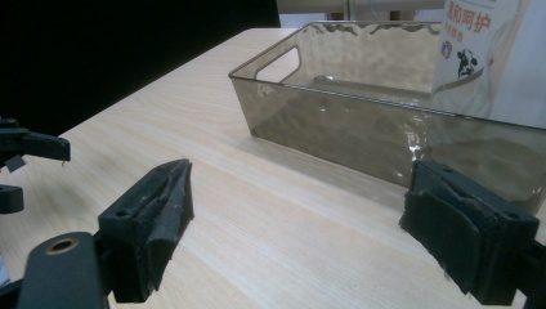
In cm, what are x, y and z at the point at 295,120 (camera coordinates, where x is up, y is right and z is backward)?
(3.2, 2.2, -25.5)

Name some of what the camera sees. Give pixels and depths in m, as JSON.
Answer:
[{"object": "bottle", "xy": [480, 52], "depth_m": 0.152}]

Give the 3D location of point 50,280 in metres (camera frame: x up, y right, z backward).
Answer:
(-0.023, -0.041, -0.051)

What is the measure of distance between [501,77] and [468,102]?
0.085 feet

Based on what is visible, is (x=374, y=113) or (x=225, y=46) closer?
(x=374, y=113)

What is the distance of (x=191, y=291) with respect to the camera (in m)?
0.199

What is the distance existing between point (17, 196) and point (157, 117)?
0.737 feet

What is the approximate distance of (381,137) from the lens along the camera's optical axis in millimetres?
201

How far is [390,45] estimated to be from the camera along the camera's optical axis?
0.315 meters

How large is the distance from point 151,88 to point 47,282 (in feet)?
1.748

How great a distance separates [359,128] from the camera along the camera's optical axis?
20.9 cm

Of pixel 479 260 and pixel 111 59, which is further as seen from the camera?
pixel 111 59

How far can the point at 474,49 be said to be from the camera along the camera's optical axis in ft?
0.511

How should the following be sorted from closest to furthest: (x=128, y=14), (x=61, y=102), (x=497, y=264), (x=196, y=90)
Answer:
(x=497, y=264) < (x=196, y=90) < (x=61, y=102) < (x=128, y=14)

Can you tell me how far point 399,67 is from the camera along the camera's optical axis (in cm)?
32.1

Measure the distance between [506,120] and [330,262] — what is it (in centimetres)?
13.3

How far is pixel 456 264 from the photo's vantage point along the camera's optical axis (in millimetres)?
74

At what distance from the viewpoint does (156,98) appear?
0.483 metres
